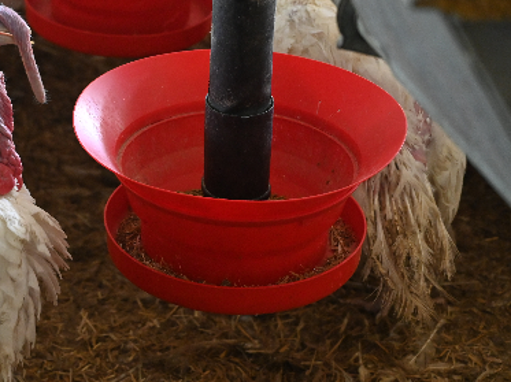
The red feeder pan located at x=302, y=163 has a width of thirty-four centimetres.
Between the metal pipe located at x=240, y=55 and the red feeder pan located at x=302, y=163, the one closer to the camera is the metal pipe.
